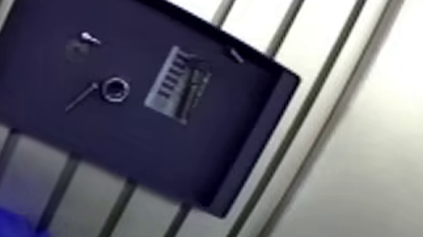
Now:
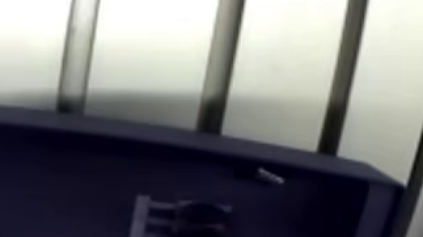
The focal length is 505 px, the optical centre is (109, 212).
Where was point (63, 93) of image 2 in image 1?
out of view
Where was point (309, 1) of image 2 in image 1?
out of view
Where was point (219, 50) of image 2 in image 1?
out of view
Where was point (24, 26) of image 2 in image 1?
out of view
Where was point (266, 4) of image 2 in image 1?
out of view
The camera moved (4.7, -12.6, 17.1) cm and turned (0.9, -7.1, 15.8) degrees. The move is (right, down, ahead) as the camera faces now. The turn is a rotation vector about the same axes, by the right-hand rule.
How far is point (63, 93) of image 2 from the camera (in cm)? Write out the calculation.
Match in image 1: out of view, so can't triangulate
Estimated depth ≈ 17.2 cm
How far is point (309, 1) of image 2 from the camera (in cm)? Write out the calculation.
Match in image 1: out of view, so can't triangulate
Estimated depth ≈ 16.0 cm
